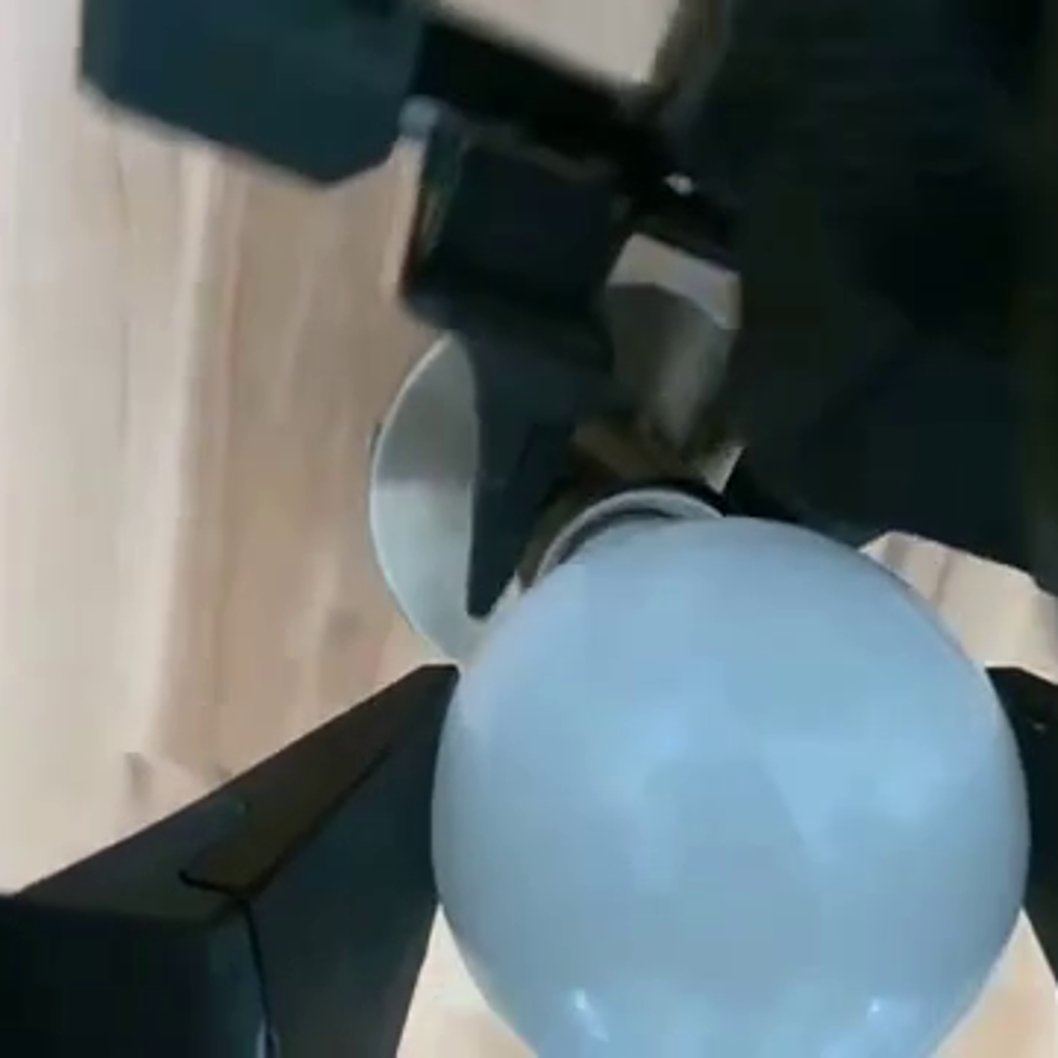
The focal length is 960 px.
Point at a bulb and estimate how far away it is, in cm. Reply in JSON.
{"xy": [733, 833], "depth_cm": 7.7}
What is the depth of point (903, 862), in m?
0.078
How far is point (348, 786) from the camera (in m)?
0.074
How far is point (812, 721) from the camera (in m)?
0.079
